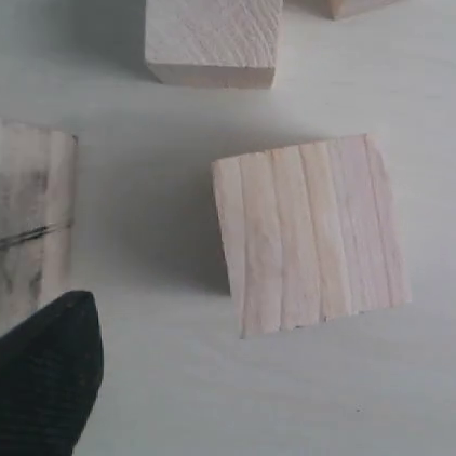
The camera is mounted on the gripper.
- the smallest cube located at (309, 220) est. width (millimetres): 59
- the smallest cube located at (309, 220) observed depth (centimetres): 17.9
